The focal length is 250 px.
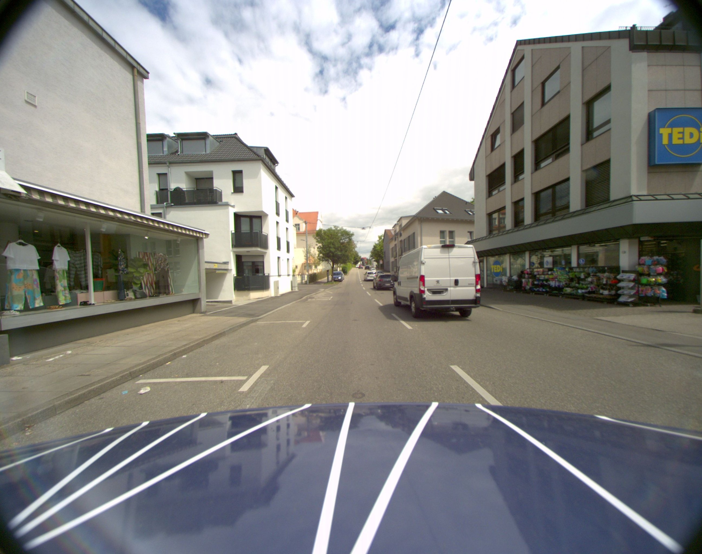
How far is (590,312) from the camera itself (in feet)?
30.5

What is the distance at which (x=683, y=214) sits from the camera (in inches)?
325

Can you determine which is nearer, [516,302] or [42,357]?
[42,357]

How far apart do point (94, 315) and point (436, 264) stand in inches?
347

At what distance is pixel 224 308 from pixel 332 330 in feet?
25.7

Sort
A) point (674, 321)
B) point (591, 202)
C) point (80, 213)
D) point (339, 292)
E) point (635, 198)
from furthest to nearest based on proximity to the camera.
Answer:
1. point (339, 292)
2. point (591, 202)
3. point (635, 198)
4. point (674, 321)
5. point (80, 213)

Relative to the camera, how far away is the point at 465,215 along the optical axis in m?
32.2

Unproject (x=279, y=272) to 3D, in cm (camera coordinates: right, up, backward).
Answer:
(-621, 61, -2111)

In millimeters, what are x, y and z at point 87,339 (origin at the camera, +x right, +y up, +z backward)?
(-6435, -1450, -5991)

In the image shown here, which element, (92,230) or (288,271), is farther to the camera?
(288,271)

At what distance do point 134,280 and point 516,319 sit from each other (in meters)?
13.4

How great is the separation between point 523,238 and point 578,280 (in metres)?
3.64

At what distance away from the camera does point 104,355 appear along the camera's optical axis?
519 cm

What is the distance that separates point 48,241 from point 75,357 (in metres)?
6.16

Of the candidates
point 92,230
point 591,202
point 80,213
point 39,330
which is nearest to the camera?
point 39,330

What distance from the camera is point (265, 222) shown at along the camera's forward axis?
1838cm

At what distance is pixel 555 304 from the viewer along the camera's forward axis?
441 inches

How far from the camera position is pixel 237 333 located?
7.73m

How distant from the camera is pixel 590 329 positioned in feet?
23.2

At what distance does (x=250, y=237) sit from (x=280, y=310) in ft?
26.6

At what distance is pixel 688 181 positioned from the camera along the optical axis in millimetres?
9295

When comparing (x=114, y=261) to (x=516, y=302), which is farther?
(x=516, y=302)

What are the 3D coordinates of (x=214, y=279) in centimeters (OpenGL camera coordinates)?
(-932, -1, -1673)
